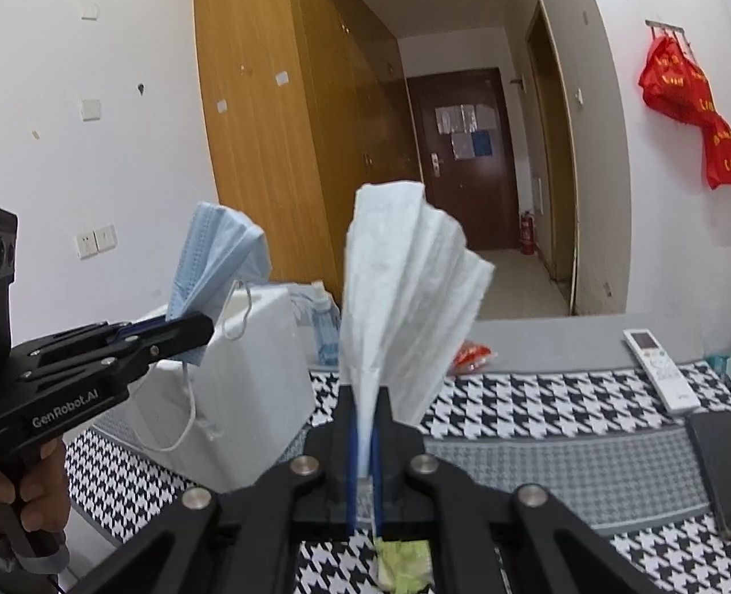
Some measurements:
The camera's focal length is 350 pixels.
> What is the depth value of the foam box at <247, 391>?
It's about 308 millimeters away.
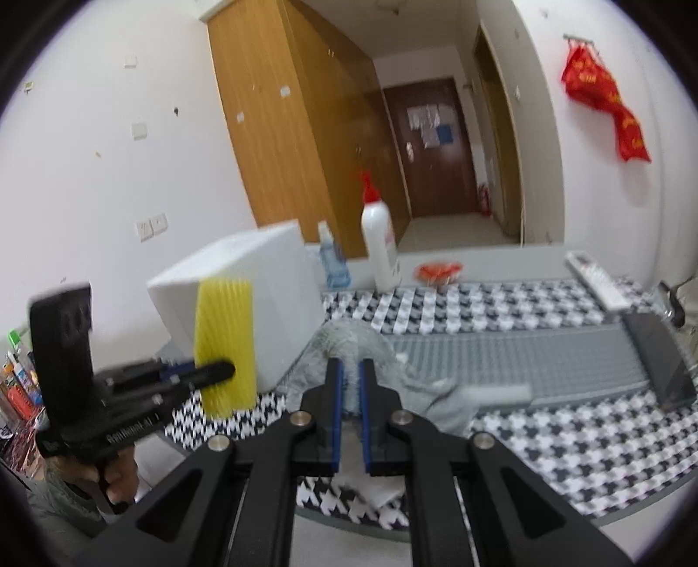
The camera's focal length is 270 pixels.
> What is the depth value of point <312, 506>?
It's about 166 millimeters away.
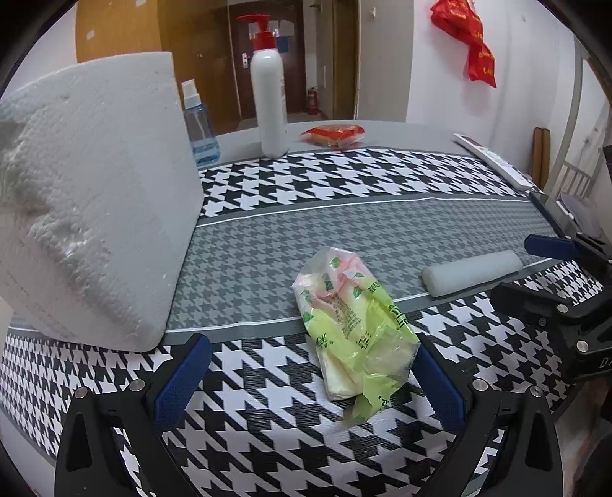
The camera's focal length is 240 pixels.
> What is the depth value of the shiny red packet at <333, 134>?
It's about 284 millimeters away.
